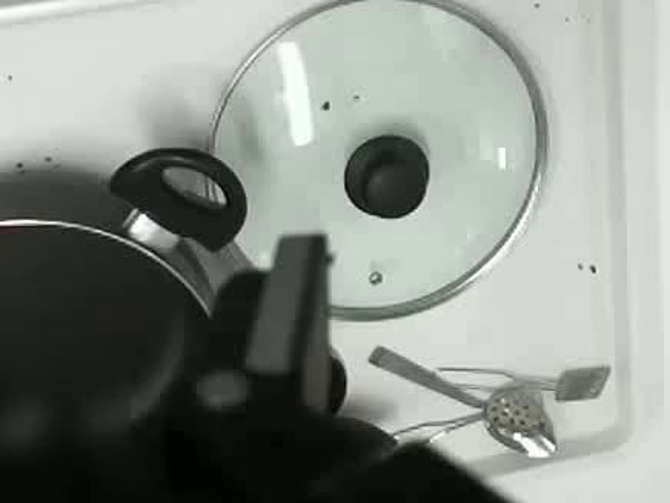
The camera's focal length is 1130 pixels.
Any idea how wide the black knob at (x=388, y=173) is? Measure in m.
0.059
